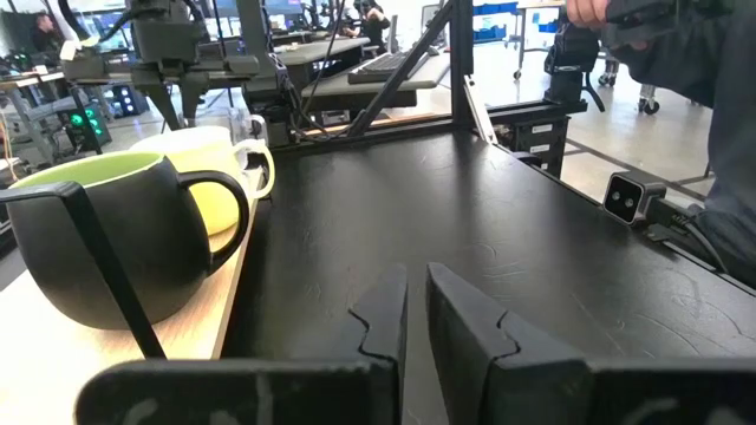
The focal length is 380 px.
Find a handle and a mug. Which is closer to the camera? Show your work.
Handle: at (193, 177), depth ≈ 27.1 cm
Mug: at (145, 213), depth ≈ 23.8 cm
Depths: 23.8 < 27.1
Answer: mug
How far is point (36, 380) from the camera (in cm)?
24.2
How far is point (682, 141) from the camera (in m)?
2.859
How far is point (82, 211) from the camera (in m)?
0.140
